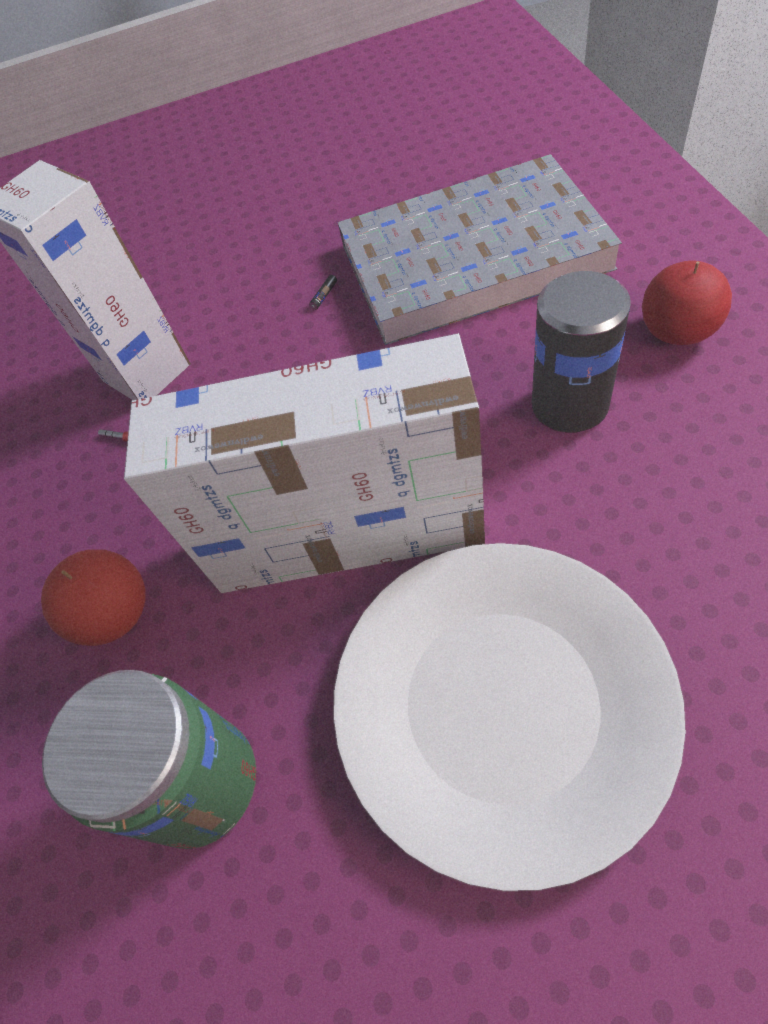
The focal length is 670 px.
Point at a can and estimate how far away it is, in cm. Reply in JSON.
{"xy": [577, 349], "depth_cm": 49.1}
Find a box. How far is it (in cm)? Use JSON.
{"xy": [88, 279], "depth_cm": 56.0}
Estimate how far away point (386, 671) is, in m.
0.48
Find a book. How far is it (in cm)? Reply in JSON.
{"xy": [474, 247], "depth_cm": 67.4}
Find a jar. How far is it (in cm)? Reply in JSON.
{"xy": [148, 762], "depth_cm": 35.4}
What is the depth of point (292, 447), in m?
0.40
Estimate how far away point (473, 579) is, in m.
0.51
